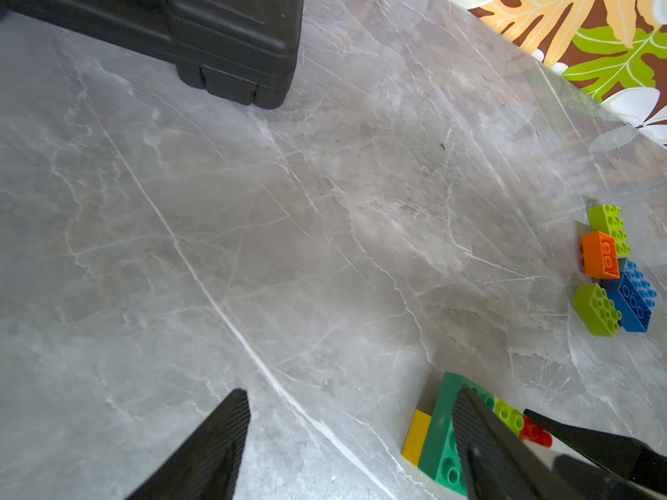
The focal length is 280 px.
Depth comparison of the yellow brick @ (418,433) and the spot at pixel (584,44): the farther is the spot at pixel (584,44).
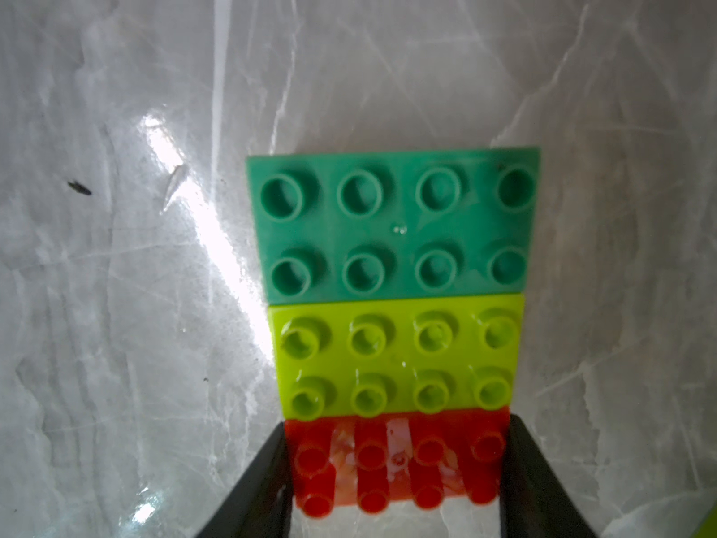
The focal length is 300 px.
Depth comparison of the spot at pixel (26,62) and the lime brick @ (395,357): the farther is the spot at pixel (26,62).
